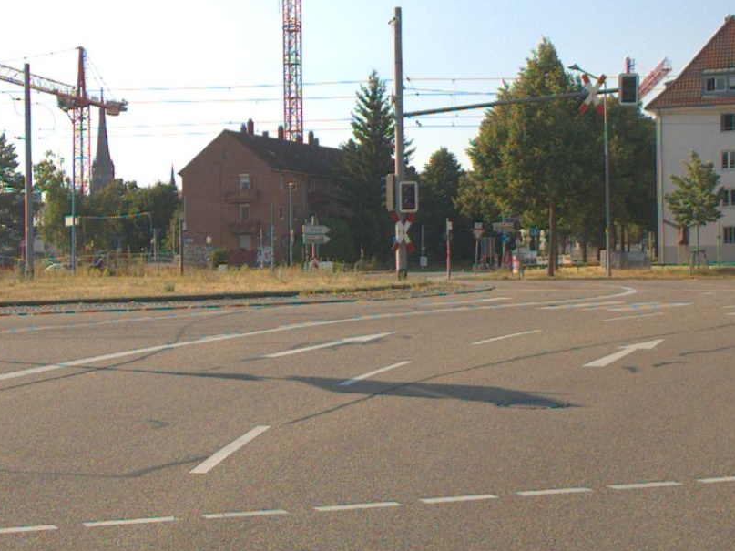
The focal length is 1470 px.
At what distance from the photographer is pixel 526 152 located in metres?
78.0

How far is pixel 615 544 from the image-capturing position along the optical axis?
25.7ft

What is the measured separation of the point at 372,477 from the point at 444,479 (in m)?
0.47

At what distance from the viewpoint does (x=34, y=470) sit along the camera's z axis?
10050 mm

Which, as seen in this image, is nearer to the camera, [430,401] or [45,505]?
[45,505]

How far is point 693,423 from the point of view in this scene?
42.3ft

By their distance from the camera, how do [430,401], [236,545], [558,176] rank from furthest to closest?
1. [558,176]
2. [430,401]
3. [236,545]

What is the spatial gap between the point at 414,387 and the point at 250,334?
842cm

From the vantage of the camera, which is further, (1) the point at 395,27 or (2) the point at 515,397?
(1) the point at 395,27

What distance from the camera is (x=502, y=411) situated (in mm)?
13756

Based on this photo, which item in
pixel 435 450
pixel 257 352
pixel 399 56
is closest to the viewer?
pixel 435 450

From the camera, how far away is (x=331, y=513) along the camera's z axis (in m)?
8.60

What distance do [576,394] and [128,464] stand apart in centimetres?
620

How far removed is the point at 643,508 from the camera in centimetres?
883

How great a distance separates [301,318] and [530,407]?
14151mm

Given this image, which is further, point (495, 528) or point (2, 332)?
point (2, 332)

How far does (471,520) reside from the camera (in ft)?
27.6

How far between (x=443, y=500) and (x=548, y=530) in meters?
1.04

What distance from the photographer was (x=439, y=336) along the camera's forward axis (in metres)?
23.3

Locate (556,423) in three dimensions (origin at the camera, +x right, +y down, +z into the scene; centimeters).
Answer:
(163, 122, 1296)

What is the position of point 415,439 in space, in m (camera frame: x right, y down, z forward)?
(0.38, 1.25, 11.90)

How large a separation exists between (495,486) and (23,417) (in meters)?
5.30

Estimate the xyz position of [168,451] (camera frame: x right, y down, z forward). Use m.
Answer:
(-1.51, 1.26, 11.07)
